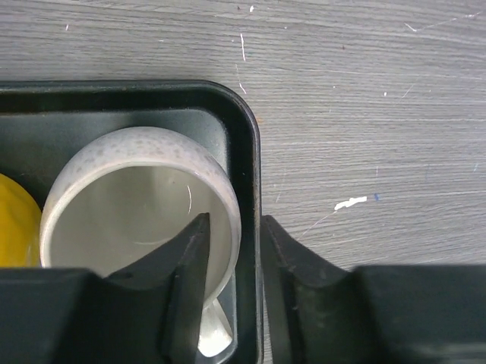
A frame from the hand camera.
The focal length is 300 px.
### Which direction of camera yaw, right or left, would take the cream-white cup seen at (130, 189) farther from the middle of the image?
Right.

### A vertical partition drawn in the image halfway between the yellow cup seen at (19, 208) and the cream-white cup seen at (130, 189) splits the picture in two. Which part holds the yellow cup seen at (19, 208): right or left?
Left.

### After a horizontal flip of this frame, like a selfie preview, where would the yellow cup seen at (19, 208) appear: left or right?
Right.

